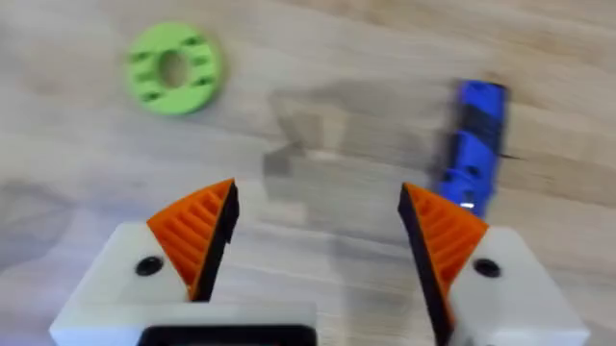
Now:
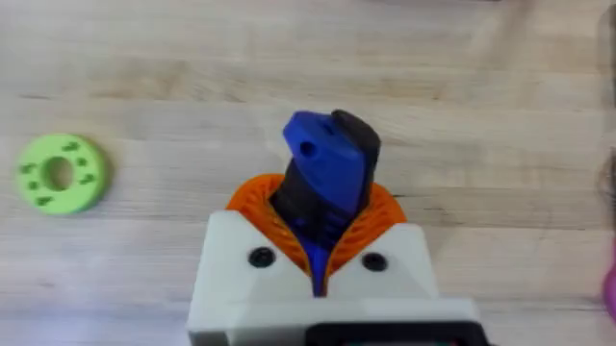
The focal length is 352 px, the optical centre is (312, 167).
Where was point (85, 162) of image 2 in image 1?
[203, 62]
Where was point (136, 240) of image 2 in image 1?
[243, 154]
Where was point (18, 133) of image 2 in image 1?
[127, 13]
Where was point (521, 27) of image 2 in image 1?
out of view
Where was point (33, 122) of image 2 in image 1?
[143, 4]
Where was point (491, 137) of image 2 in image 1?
out of view
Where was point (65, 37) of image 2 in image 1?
out of view
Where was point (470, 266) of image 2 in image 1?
[561, 236]
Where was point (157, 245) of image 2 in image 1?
[264, 163]
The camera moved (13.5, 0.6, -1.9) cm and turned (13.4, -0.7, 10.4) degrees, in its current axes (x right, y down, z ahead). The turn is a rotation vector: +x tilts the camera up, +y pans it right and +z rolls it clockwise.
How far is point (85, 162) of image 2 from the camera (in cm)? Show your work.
Match in image 1: (203, 62)
Lens distortion: small
Without the rotation = (203, 62) rotated by (-13.4, 0.7, -10.4) degrees = (202, 167)
Disparity in x = 202 - 85 = 117 px
Pixels from centre = 202 - 312 = -110 px
Depth = (focal length * move right - pixels from centre * move ahead) / disparity = (352 * 13.5 - (-110) * (-1.9)) / 117 = (4752 - 209) / 117 = 4543 / 117 = 38.8 cm
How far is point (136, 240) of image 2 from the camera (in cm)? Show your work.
Match in image 1: (243, 154)
Lens distortion: small
Without the rotation = (243, 154) rotated by (-13.4, 0.7, -10.4) degrees = (252, 249)
Disparity in x = 252 - 136 = 116 px
Pixels from centre = 252 - 312 = -60 px
Depth = (focal length * move right - pixels from centre * move ahead) / disparity = (352 * 13.5 - (-60) * (-1.9)) / 116 = (4752 - 114) / 116 = 4638 / 116 = 40.0 cm
